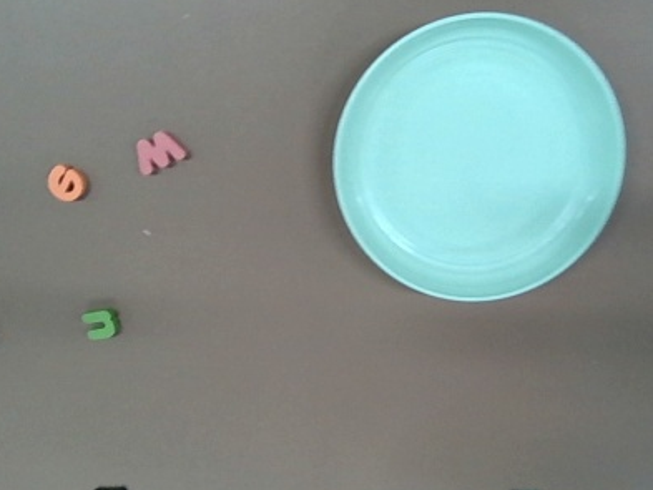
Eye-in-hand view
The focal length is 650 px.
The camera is 47.0 centimetres above the table.
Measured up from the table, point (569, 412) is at 0.0 centimetres.
